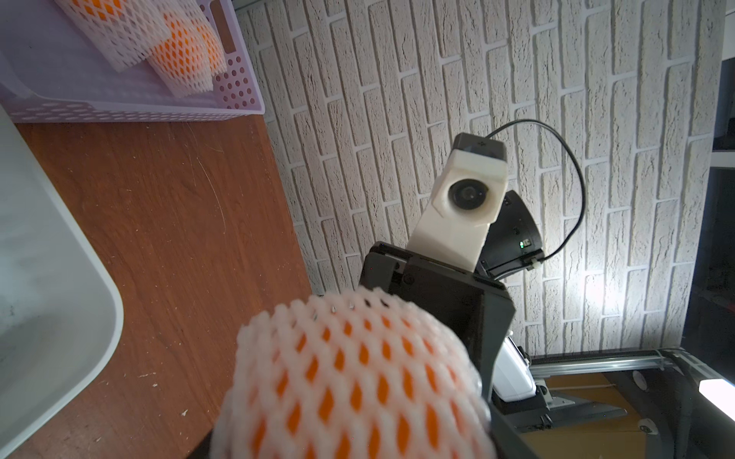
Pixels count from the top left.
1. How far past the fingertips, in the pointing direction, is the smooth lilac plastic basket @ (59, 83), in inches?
8 in in the pointing direction.
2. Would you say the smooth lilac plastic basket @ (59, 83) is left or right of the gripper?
left
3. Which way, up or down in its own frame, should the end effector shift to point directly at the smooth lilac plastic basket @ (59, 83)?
You'd move up.
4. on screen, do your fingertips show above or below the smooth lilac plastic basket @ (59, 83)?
In the frame, the fingertips are below the smooth lilac plastic basket @ (59, 83).
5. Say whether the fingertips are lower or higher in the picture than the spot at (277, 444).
In the picture, the fingertips appear higher than the spot at (277, 444).
